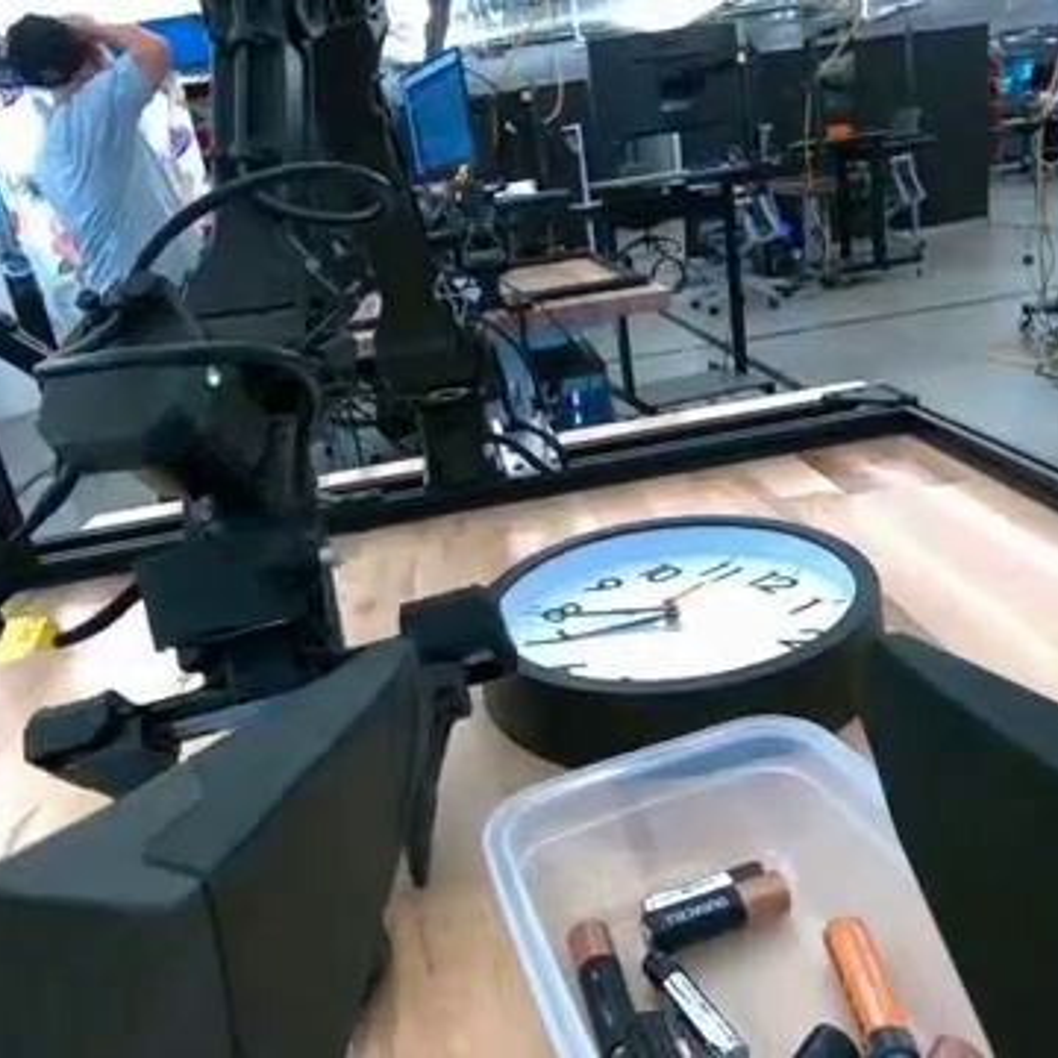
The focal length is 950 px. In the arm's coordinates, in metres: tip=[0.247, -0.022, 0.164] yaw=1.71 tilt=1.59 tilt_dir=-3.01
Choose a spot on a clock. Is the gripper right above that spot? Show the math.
Clock: at (692, 621)
Going straight down, the gripper lands: below the picture
Offset right in the picture ≈ 0.029 m
Offset up in the picture ≈ 0.324 m
Picture right, in the arm's axes = (cos(yaw), sin(yaw)) = (cos(1.71), sin(1.71)) = (-0.139, 0.990)
Picture up, in the arm's axes = (-sin(yaw), cos(yaw)) = (-0.990, -0.139)
Move = offset right × picture right + offset up × picture up = 0.029 × (-0.139, 0.990) + 0.324 × (-0.990, -0.139) = (-0.325, -0.016) m
Goal = tip + move = (0.247, -0.022) + (-0.325, -0.016) = (-0.078, -0.038) m
Distance to move = √((-0.325)² + (-0.016)²) = 0.325 m
Lined up (within 0.02 m)? 0.325 ≥ 0.02, so no
